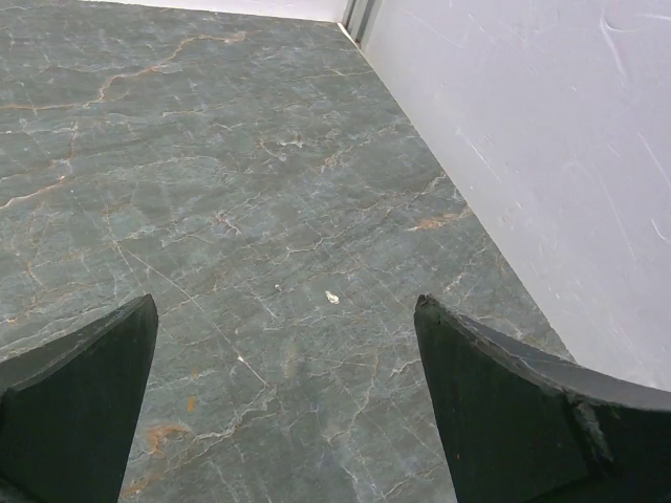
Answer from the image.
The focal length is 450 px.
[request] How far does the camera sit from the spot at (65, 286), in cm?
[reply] 23.3 cm.
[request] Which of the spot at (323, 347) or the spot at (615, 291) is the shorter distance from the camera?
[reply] The spot at (323, 347).
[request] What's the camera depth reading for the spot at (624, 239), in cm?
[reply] 30.2 cm.
